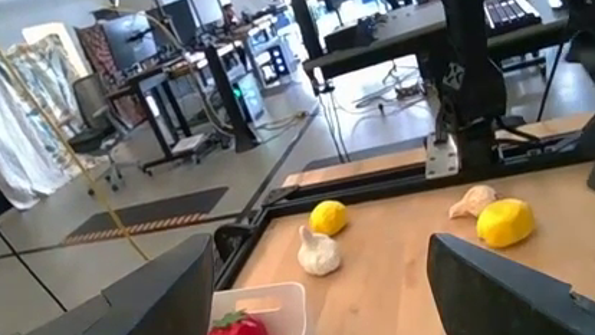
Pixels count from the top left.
### What's the range from the camera to the point at x=246, y=281?
0.68 meters

### Give the depth of the point at x=407, y=85 relative to the camera.
4.38 meters

### Find the distance between the point at x=51, y=168 and the camera.
5.61 meters

### Of the point at x=196, y=52 and the point at x=365, y=30, which lies nearer to the camera?
the point at x=365, y=30

### How far does the point at x=459, y=84 sit from the point at x=246, y=281?
0.41 meters

### Checking: how far is the point at x=213, y=176 from my camera right now?
4.20 meters

### Distance of the point at x=51, y=168 relative to the point at x=213, y=176?
2.67 meters

